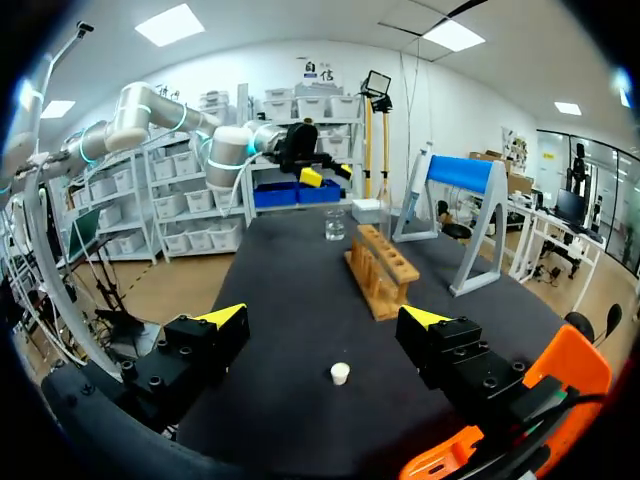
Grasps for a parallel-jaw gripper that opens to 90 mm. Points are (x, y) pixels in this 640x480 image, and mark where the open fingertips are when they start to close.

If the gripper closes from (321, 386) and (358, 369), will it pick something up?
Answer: Yes

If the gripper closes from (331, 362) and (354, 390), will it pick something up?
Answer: Yes

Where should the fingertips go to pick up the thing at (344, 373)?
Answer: [[322, 377], [356, 377]]

